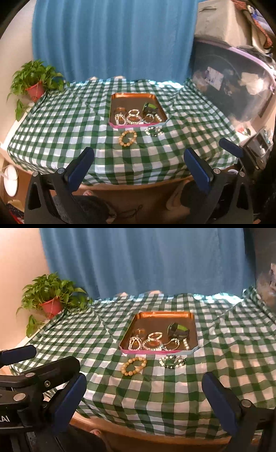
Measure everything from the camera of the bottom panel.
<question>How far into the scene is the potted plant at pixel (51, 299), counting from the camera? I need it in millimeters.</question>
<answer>The camera is 754mm from the potted plant at pixel (51, 299).</answer>
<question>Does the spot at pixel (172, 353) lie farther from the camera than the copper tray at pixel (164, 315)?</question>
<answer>no</answer>
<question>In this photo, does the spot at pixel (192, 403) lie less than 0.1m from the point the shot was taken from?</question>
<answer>no</answer>
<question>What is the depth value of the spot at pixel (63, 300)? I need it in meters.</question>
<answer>0.79m or so.</answer>
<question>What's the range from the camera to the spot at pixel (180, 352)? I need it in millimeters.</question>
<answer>The camera is 401mm from the spot at pixel (180, 352).</answer>
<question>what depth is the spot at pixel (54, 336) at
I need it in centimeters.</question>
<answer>64cm.</answer>
